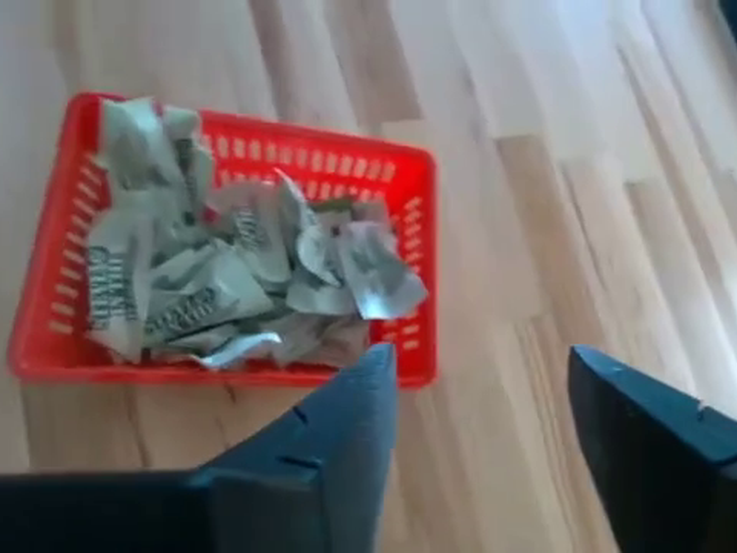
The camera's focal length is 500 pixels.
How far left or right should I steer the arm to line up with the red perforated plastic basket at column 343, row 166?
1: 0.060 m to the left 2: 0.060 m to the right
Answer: 1: 0.060 m to the left
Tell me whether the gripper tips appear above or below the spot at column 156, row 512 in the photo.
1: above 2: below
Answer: 1: above
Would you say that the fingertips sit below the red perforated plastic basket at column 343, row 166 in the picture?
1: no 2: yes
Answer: 2: yes
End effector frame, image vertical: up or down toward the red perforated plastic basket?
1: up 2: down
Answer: 1: up
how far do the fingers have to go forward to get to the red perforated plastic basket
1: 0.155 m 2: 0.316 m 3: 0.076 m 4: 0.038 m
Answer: 1: 0.155 m
